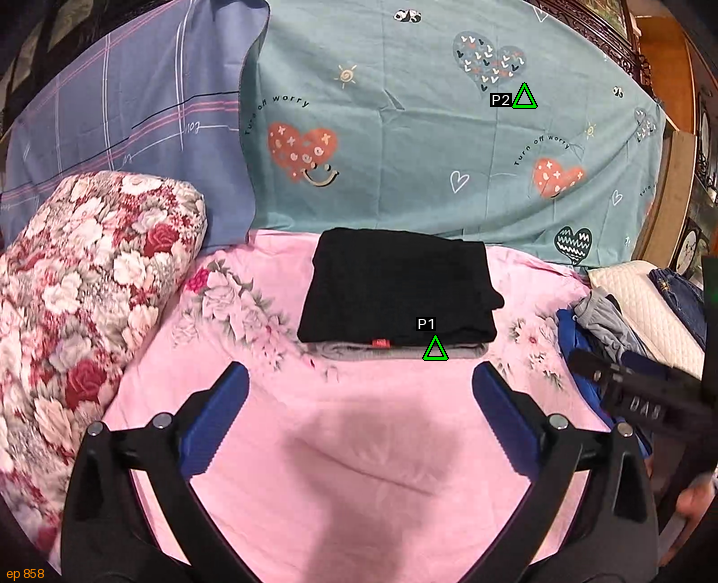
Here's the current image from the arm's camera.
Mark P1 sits 15 in from the camera.
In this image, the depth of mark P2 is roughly 16 in.
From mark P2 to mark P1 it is 22 in.
